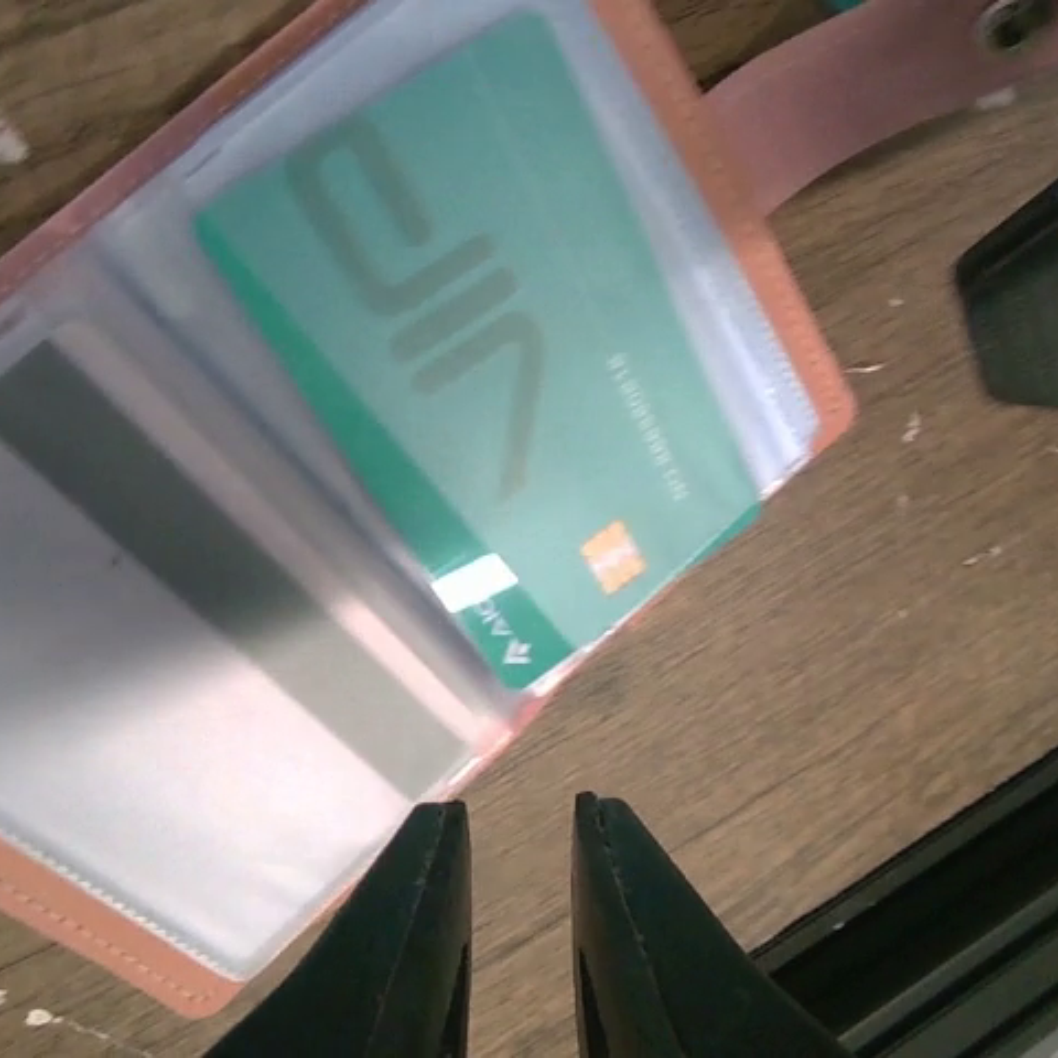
Let's figure out how wide the teal plastic credit card located at (444, 265) is. Roughly is fine. Looks like 5 cm.
Sanity check: how long is the teal plastic credit card located at (444, 265) really? Roughly is fine. I'd put the teal plastic credit card located at (444, 265) at 8 cm.
